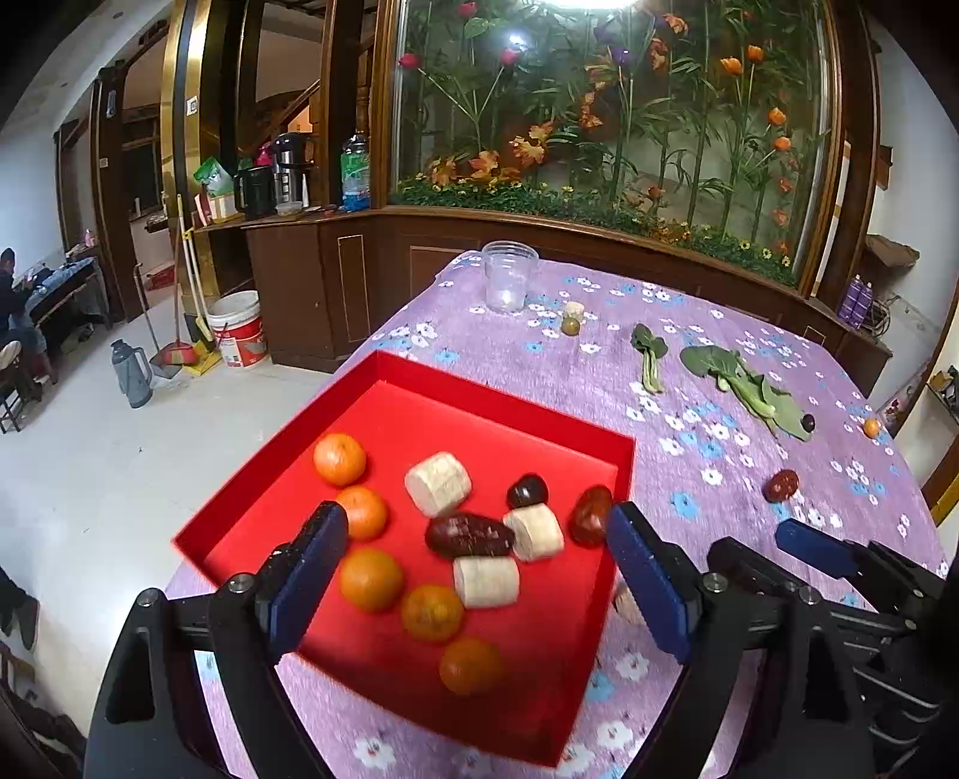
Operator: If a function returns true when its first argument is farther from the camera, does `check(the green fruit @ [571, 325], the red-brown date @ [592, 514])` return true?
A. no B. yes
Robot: B.
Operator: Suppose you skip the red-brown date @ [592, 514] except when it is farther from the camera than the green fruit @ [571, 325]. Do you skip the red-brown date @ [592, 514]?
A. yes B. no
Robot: A.
